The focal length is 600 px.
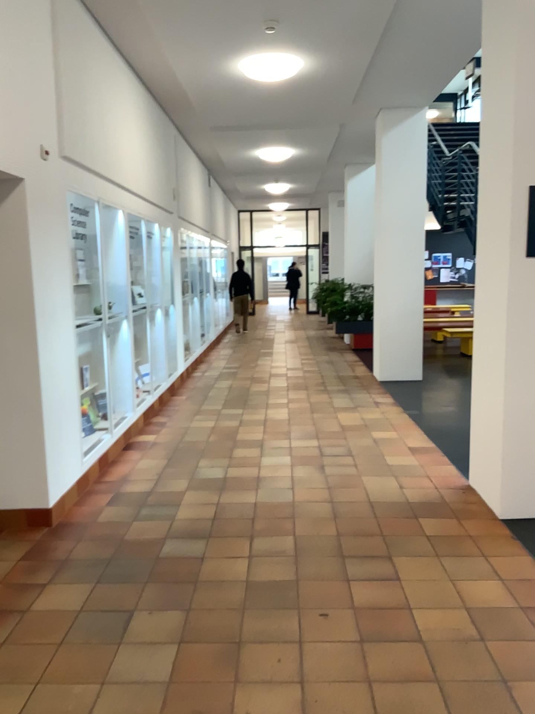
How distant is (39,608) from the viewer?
2.75 meters

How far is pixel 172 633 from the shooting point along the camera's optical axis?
8.36ft

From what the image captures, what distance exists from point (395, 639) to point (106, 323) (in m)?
3.35

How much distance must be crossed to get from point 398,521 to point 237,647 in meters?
1.49

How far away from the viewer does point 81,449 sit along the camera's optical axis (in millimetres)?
4305

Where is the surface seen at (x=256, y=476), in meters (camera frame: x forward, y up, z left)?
(4.39, -0.94, 0.07)

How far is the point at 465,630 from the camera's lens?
2523 mm

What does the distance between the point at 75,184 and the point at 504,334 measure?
301cm

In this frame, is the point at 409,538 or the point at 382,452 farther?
the point at 382,452

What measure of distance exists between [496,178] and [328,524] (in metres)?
2.31

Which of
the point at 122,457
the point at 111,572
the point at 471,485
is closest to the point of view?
the point at 111,572

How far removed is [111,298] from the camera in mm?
4965

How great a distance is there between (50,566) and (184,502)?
1.03m

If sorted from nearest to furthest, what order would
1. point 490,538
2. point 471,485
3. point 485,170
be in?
point 490,538
point 485,170
point 471,485

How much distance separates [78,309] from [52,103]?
4.65 ft

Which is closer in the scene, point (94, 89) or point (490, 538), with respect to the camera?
point (490, 538)

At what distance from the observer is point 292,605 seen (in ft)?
8.98

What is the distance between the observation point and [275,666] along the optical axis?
2.32 meters

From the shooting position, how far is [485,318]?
3.82m

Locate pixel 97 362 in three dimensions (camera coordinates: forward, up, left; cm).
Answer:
(475, -11, 134)

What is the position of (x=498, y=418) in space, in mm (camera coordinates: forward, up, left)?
(3727, -432, -1452)

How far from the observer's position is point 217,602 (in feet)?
9.10
